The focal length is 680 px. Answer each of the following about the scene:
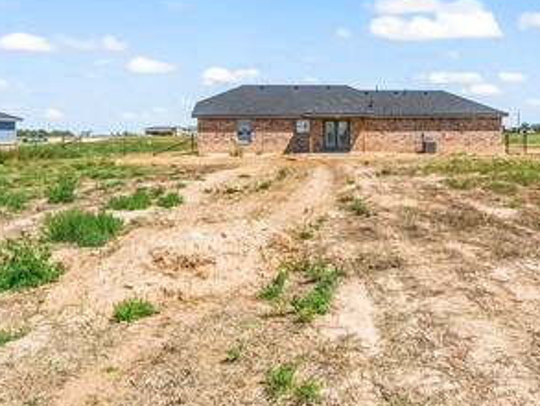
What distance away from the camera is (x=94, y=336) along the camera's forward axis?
8722mm

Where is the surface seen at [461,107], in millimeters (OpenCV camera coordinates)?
(13885, -6845, 47485)

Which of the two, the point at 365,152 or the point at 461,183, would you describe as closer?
the point at 461,183

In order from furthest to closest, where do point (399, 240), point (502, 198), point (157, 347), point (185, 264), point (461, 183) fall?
point (461, 183) → point (502, 198) → point (399, 240) → point (185, 264) → point (157, 347)

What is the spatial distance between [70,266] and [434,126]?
38298 millimetres

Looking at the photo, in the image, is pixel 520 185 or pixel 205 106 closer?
pixel 520 185

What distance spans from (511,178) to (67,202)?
16.3 m

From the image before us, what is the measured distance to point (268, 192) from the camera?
77.4 ft

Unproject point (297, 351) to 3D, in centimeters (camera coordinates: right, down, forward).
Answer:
(33, 162, 769)

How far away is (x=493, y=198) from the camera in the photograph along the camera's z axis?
814 inches

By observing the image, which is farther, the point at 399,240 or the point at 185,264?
the point at 399,240

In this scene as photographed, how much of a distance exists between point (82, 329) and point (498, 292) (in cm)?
573

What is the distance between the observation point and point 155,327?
9.01 m

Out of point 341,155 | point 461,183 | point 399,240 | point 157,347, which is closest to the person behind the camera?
point 157,347

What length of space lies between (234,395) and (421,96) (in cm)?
4677

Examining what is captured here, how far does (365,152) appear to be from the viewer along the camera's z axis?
1849 inches

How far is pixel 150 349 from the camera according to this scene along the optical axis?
817cm

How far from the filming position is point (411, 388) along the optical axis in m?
6.49

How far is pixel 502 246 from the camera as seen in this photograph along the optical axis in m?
13.2

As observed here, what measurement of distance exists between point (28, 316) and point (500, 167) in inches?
1053

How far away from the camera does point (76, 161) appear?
138 ft

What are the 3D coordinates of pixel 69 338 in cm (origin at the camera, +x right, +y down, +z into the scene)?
(-236, 159, 870)

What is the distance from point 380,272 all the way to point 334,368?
175 inches
